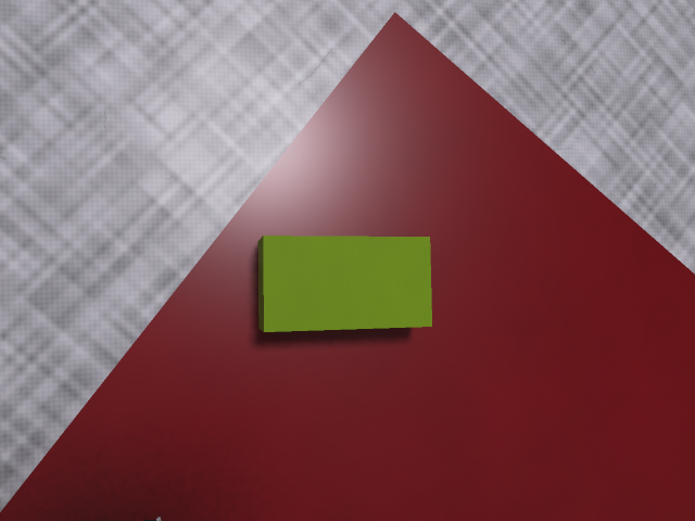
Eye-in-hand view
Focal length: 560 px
Measure the straight-line distance from the spot at pixel (148, 484) to the block near (343, 282).
(A) 0.103 m
(B) 0.066 m
A

So how far is the spot at pixel (500, 507) from the spot at pixel (254, 288)?
(A) 0.097 m
(B) 0.198 m
(C) 0.138 m
C

How far into the scene is the block near (343, 282), counting from the camera?
(A) 0.204 m
(B) 0.420 m
A

